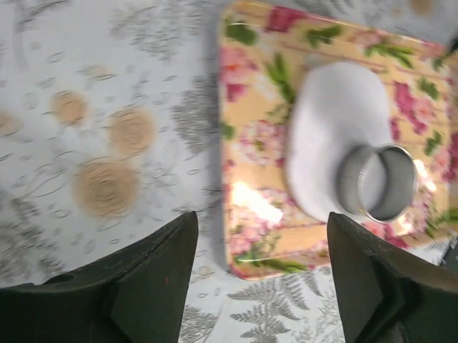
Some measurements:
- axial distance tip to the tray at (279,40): 7.0 in
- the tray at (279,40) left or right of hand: Right
